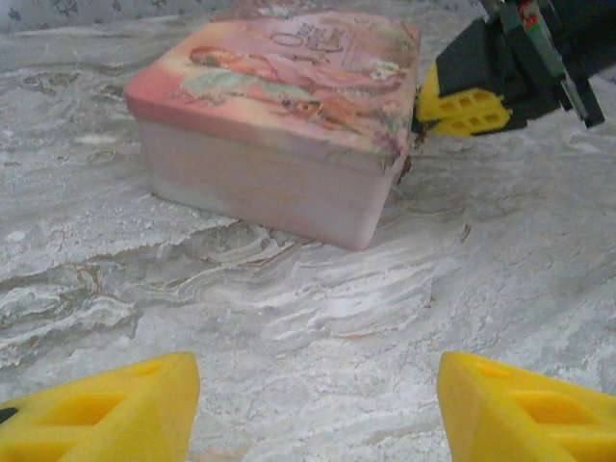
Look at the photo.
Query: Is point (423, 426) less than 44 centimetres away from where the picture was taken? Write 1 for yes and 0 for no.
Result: 1
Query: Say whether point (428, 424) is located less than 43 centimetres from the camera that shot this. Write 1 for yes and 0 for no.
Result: 1
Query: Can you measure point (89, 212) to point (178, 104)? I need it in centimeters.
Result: 11.1
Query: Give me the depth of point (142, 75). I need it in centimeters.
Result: 24.0
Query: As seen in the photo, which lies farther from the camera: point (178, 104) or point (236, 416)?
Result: point (178, 104)
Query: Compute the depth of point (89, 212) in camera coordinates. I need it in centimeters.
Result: 27.0
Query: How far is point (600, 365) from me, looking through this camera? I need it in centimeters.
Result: 23.7
